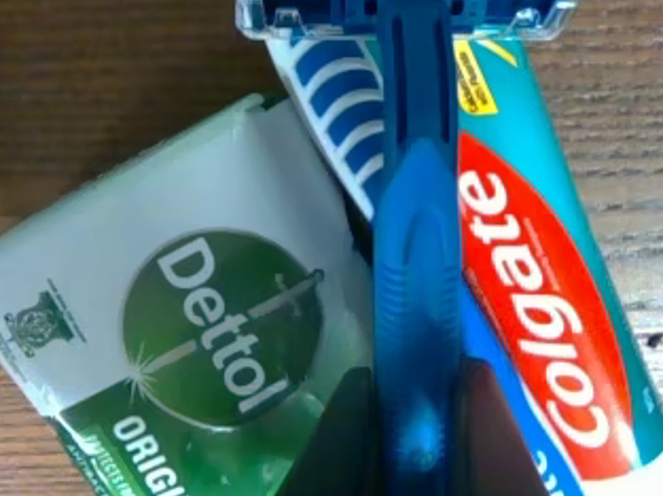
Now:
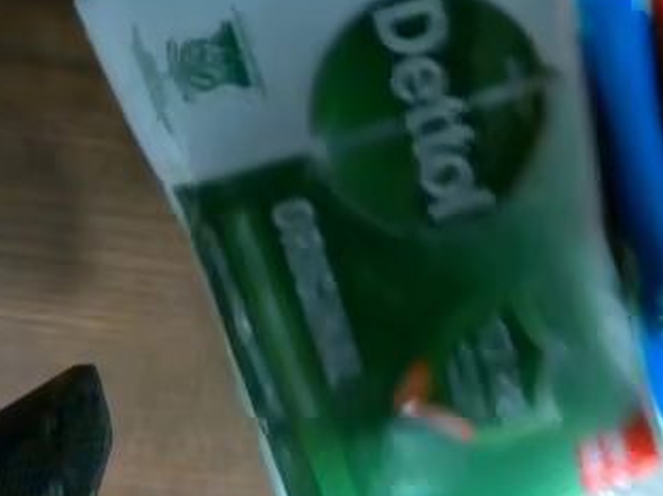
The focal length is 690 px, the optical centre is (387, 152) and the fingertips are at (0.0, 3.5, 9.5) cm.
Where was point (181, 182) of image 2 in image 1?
[47, 414]
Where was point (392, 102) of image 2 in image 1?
[188, 328]
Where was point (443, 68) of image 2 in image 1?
[222, 294]
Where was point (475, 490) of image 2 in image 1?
out of view
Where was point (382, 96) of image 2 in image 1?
[179, 324]
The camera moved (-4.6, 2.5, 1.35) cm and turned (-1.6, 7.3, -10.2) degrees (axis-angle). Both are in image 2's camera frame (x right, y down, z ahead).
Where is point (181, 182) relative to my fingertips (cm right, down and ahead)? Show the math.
In image 1: (47, 414)
Lens distortion: small
Corrected for the turn = (47, 414) rotated by (1.6, -7.3, 10.2) degrees = (-110, 335)
Parallax in x = -110 − 181 = -291 px
Pixels from centre = -110 − 387 = -497 px
Depth = (focal length × move right − pixels from centre × move ahead) ÷ parallax = (690 × (-4.6) − (-497) × 1.35) ÷ (-291) = (-3174 − (-670.95)) ÷ (-291) = -2503.05 ÷ (-291) = 8.6 cm
Right of the camera = (x − centre x) × depth ÷ focal length = (181 − 387) × 8.6 ÷ 690 = -2.6 cm
Down from the camera = (y − centre y) × depth ÷ focal length = (182 − 152) × 8.6 ÷ 690 = 0.4 cm
Offset = (right, down, depth) − fingertips = (-2.6, 0.4, 8.6) − (0.0, 3.5, 9.5) = (-2.6, -3.1, -0.9) cm
Between the fingers? no
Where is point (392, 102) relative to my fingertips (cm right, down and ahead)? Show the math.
In image 1: (188, 328)
Lens distortion: small
Corrected for the turn = (188, 328) rotated by (1.6, -7.3, 10.2) degrees = (62, 268)
Parallax in x = 62 − 392 = -330 px
Pixels from centre = 62 − 387 = -325 px
Depth = (focal length × move right − pixels from centre × move ahead) ÷ parallax = (690 × (-4.6) − (-325) × 1.35) ÷ (-330) = (-3174 − (-438.75)) ÷ (-330) = -2735.25 ÷ (-330) = 8.3 cm
Right of the camera = (x − centre x) × depth ÷ focal length = (392 − 387) × 8.3 ÷ 690 = 0.1 cm
Down from the camera = (y − centre y) × depth ÷ focal length = (102 − 152) × 8.3 ÷ 690 = -0.6 cm
Offset = (right, down, depth) − fingertips = (0.1, -0.6, 8.3) − (0.0, 3.5, 9.5) = (0.1, -4.1, -1.2) cm
Between the fingers? no
